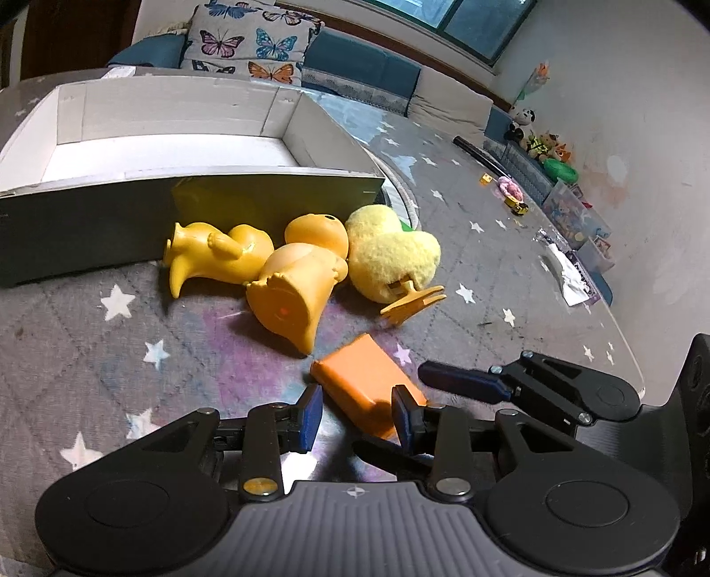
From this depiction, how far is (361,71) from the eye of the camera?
1552mm

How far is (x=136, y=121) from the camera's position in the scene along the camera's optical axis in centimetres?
23.4

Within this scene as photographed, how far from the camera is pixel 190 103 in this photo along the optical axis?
25.5 centimetres

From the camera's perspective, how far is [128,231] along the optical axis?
0.515 ft

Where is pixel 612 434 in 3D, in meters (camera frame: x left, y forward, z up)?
(-0.129, 0.121, -0.061)

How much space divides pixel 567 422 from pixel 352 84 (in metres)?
2.012

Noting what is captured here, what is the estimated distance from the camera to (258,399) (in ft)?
0.562

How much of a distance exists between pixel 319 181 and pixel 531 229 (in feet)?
1.584

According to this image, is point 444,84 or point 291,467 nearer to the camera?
point 291,467

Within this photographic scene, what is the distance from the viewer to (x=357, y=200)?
0.239m

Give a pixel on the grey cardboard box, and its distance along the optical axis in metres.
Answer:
(89,226), 0.136 metres

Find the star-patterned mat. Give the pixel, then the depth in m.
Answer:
(111,350), 0.146 m

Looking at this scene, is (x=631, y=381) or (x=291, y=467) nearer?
(x=291, y=467)

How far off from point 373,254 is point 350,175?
0.059m

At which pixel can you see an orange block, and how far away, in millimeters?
[362,384], 180 millimeters

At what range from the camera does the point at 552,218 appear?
1.767 m

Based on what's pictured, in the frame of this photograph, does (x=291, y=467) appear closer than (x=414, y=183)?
Yes

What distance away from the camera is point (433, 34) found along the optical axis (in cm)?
190.1

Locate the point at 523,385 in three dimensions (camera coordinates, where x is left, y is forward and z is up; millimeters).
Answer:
(-92, 162, -40)

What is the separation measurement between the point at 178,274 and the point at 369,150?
0.360 meters

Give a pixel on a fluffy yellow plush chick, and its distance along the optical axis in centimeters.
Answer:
(391, 257), 21.2 centimeters
